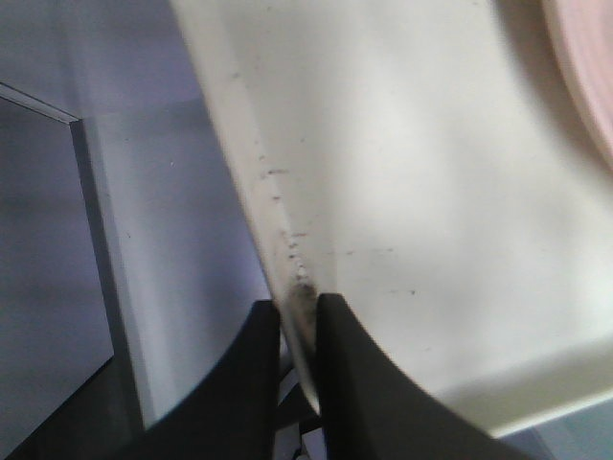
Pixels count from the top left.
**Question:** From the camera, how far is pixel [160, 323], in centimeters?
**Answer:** About 110.1 cm.

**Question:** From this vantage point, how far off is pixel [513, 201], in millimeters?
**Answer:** Somewhere near 132 mm.

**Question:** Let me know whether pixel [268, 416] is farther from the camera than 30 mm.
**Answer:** yes

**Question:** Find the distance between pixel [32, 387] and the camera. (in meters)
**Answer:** Close to 0.681 m.

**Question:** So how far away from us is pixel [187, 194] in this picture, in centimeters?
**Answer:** I'd estimate 110.0 cm.

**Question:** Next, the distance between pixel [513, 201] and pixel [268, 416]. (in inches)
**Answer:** That's roughly 3.6 in.

